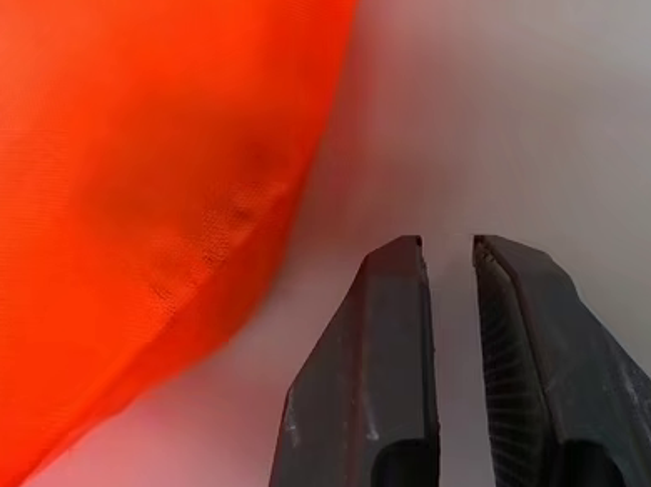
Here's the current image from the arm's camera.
Question: What distance separates the surface at x=134, y=110 from the camera? Tell me briefly.
Answer: 9.5 cm, roughly.

Question: So is the surface at x=122, y=197 further from the camera than 12 cm, would you say?
Answer: no

Question: Which is farther out, the surface at x=608, y=466 or the surface at x=623, y=247? Tell me briefly.
Answer: the surface at x=623, y=247

Question: From this vantage point, how far off is the surface at x=105, y=130? Answer in a sentence.
Answer: Its depth is about 9.4 cm.

Question: Could you estimate how far the surface at x=576, y=102 is from the camera? Tell me briefly.
Answer: About 10.6 cm from the camera.

